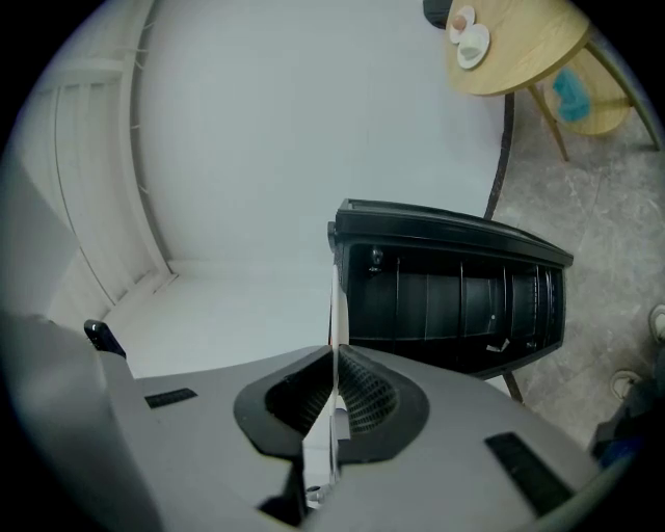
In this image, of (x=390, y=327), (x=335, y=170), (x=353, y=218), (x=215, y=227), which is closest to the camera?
(x=353, y=218)

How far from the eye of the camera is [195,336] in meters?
0.797

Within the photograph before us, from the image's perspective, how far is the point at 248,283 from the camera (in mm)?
1259

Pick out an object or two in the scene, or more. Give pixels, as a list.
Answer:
- fridge [457,300]

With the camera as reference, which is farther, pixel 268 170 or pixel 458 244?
pixel 268 170

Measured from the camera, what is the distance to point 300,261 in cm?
118.5

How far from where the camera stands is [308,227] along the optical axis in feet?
3.413

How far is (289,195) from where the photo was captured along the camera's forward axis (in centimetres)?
93.4

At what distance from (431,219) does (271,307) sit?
1.078 metres

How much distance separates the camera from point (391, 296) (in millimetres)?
653

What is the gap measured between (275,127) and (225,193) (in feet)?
1.845

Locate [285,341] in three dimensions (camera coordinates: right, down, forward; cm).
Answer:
(-28.9, 43.8, 84.9)

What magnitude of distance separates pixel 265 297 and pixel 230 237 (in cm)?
55.9

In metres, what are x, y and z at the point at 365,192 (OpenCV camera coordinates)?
(0.189, -0.455, 0.898)

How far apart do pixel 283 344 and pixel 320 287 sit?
21.19 inches

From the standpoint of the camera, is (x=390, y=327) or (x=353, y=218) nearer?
(x=353, y=218)

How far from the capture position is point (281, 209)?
0.981 meters

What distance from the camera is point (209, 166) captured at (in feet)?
2.662
